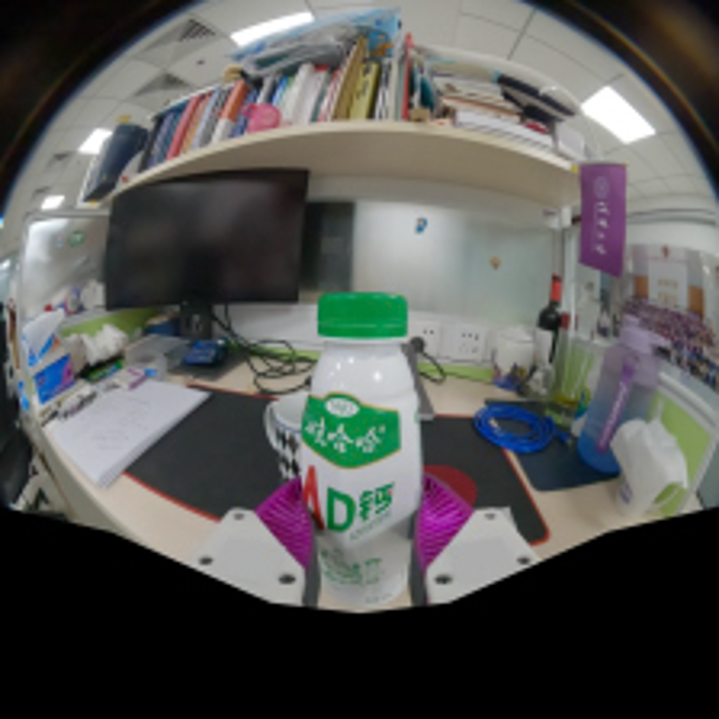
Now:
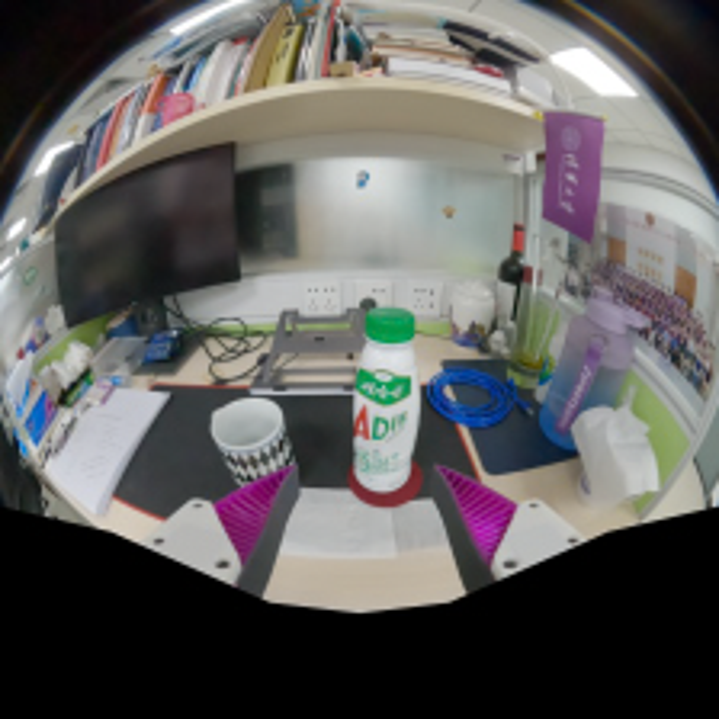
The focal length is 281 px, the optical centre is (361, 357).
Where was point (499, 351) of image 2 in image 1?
[538, 391]
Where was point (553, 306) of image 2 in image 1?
[587, 348]
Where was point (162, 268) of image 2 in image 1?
[221, 274]
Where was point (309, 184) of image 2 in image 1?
[372, 224]
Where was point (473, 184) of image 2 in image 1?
[517, 238]
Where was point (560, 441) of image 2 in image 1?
[598, 463]
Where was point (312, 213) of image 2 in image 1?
[372, 251]
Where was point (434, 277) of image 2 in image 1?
[479, 323]
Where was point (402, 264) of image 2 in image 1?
[450, 309]
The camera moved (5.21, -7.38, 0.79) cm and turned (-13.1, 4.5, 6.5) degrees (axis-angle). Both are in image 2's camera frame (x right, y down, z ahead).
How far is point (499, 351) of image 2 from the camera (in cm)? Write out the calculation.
Same point in image 1: (538, 391)
Lens distortion: too large to triangulate
Depth ≈ 54.1 cm
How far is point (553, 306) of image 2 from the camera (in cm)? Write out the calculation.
Same point in image 1: (587, 348)
Lens distortion: too large to triangulate
Depth ≈ 40.4 cm
